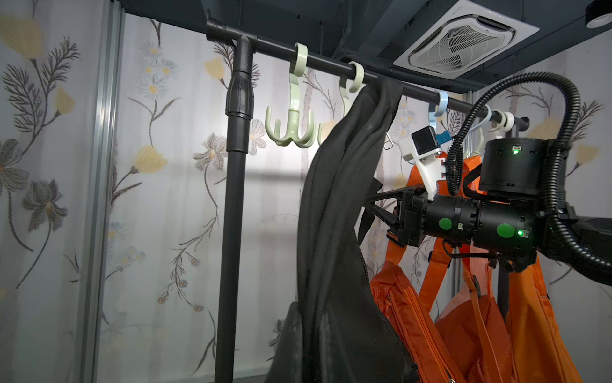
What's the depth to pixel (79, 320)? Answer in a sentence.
I'd say 0.532 m.
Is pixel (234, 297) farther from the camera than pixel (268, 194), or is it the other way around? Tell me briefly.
Pixel (268, 194), I'd say.
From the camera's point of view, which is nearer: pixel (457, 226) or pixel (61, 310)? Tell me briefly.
Pixel (457, 226), I think.
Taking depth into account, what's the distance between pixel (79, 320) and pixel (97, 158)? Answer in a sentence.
They're about 0.380 m apart.
